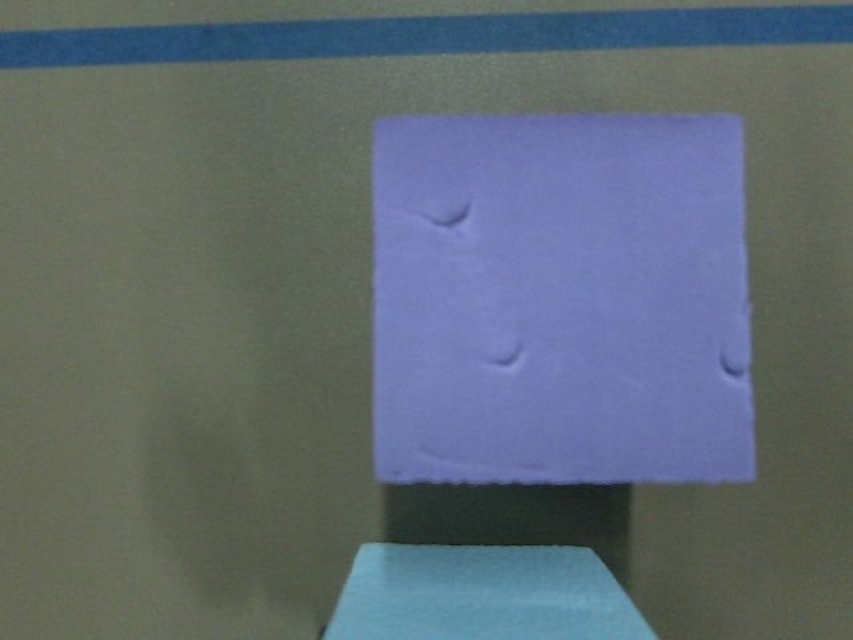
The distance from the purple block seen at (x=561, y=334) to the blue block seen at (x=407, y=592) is 2.6 in.
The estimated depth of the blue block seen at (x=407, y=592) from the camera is 5.0 in.
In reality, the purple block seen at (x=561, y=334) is 2.4 in wide.
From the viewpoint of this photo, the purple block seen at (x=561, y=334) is 3.9 in away.
